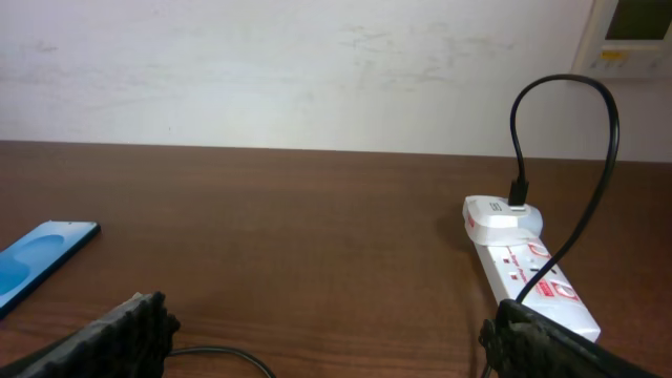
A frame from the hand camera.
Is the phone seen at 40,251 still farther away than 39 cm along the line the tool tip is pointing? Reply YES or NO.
NO
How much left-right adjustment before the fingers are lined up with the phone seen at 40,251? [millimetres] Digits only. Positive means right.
-321
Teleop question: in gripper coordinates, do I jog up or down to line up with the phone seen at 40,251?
down
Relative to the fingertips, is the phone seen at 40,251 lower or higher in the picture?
higher
